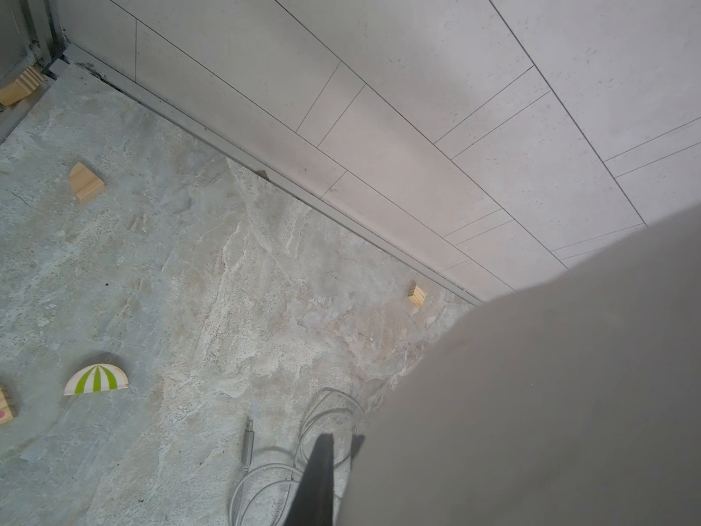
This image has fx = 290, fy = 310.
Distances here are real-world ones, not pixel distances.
The segment joining point 76,65 and point 304,330 has a length of 43 cm.
The actual distance between point 477,282 and point 274,468 is close to 58 cm.
Measured from the camera, the closer of point 684,209 and point 274,468 is point 274,468.
Along the camera's viewing axis, point 411,221 is 57 cm out.
The camera sees point 304,330 at a depth of 44 cm.
